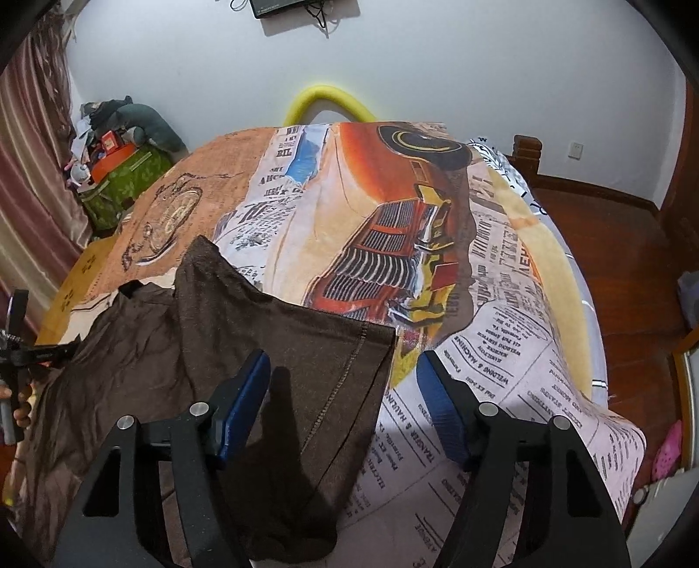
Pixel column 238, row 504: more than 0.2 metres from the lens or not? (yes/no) No.
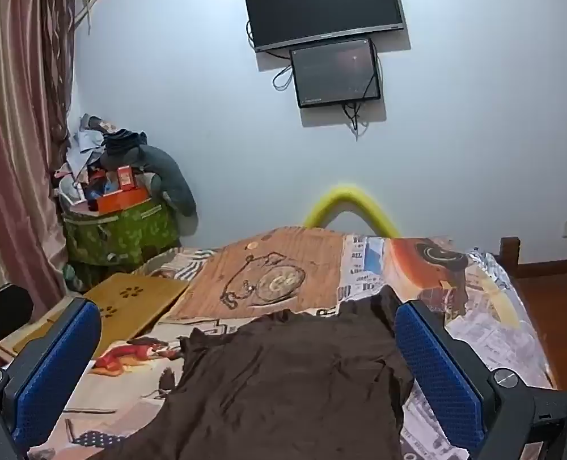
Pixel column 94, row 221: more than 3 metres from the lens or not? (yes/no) No.
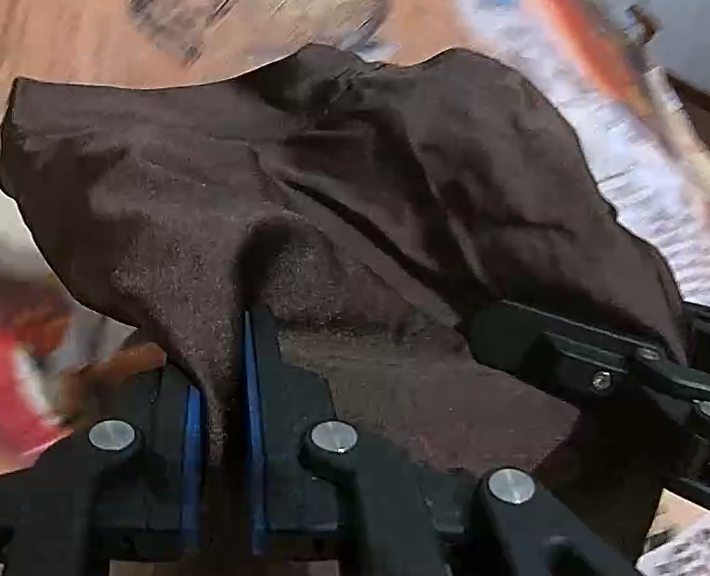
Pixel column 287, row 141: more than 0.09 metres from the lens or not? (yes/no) Yes.
